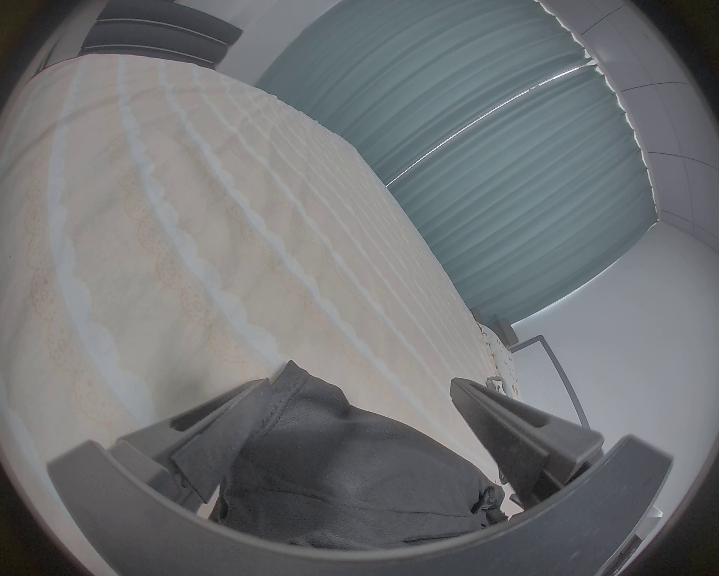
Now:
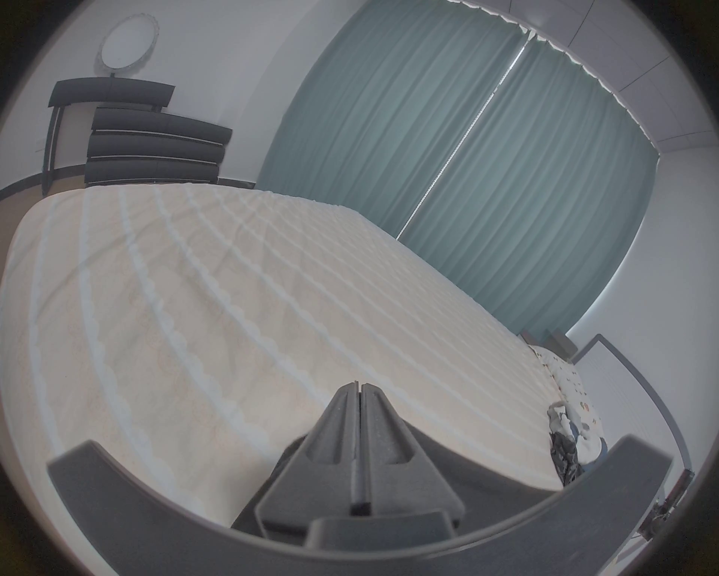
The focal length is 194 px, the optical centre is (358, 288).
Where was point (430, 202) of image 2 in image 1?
[428, 162]
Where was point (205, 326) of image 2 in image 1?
[203, 203]
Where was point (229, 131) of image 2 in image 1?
[239, 31]
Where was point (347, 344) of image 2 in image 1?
[348, 263]
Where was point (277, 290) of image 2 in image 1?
[284, 190]
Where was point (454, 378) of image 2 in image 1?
[427, 324]
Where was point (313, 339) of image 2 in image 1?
[319, 248]
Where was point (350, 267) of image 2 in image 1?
[349, 194]
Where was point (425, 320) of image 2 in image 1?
[408, 267]
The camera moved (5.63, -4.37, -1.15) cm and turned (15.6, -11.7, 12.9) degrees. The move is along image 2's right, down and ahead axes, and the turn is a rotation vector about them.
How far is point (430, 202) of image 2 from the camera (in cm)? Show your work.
Same point in image 1: (428, 162)
Lens distortion: too large to triangulate
Estimated depth ≈ 136.1 cm
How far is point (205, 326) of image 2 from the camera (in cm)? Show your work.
Same point in image 1: (203, 203)
Lens distortion: too large to triangulate
Estimated depth ≈ 17.1 cm
